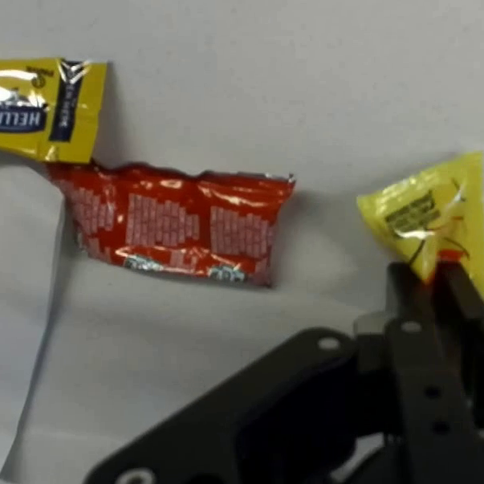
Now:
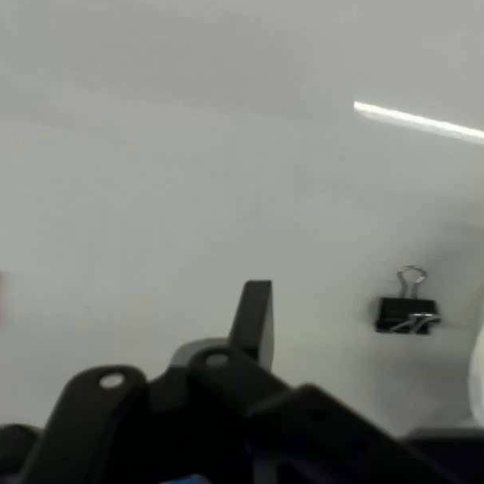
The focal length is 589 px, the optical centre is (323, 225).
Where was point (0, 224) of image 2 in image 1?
[324, 102]
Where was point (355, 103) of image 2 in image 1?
out of view
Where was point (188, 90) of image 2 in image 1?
out of view
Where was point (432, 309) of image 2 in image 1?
out of view
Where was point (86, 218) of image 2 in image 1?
[473, 101]
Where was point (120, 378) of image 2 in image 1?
on the gripper
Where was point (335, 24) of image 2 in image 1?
out of view
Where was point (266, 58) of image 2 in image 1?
out of view
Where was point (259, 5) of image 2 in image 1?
out of view
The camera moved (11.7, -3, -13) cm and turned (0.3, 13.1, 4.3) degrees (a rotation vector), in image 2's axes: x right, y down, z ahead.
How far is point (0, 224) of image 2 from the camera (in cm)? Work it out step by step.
Same point in image 1: (324, 102)
Lens distortion: small
Without the rotation = (324, 102) rotated by (-0.3, -13.1, -4.3) degrees = (178, 107)
Shift in x = 178 - 0 = 178 px
Pixels from centre = 178 - 323 = -145 px
Depth = (focal length · move right - pixels from centre · move ahead) / shift = (589 · 11.7 - (-145) · (-13)) / 178 = (6891.3 - 1885) / 178 = 5006.3 / 178 = 28.1 cm
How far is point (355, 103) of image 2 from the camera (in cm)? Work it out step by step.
Same point in image 1: out of view, so can't triangulate
Estimated depth ≈ 29.3 cm
